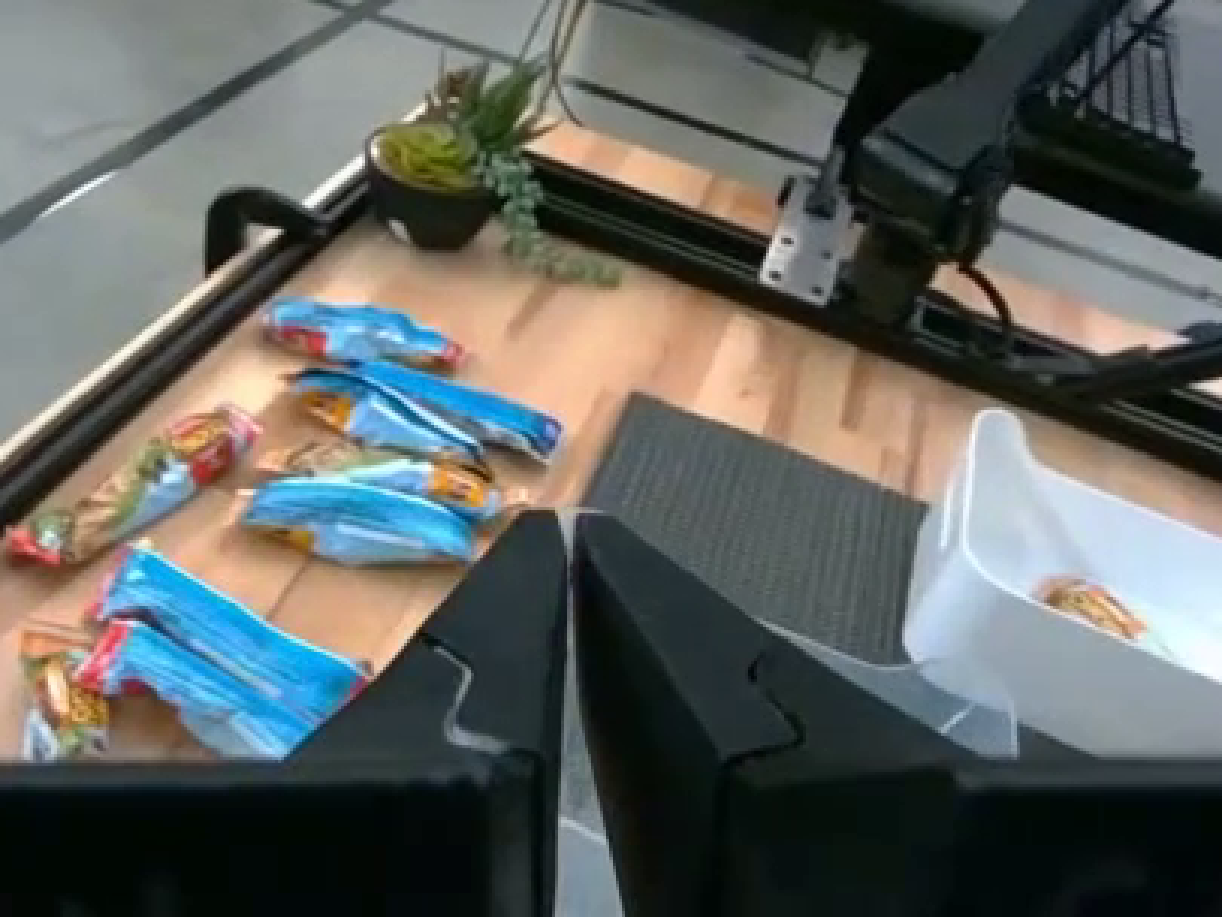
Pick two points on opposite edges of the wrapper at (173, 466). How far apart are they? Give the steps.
Physical size ≈ 12.8 cm
Opposite edges: (31, 560), (251, 416)
Apparent size = √((251 − 31)² + (560 − 416)²) = 263 px
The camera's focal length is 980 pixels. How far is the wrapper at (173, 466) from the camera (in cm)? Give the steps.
Depth = focal length × physical size / apparent size = 980 × 12.8 / 263 = 47.7 cm
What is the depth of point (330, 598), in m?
0.463
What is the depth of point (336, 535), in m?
0.473
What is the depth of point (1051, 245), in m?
2.462
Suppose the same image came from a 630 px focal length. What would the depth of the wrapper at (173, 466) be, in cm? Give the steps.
Depth = focal length × physical size / apparent size = 630 × 12.8 / 263 = 30.7 cm
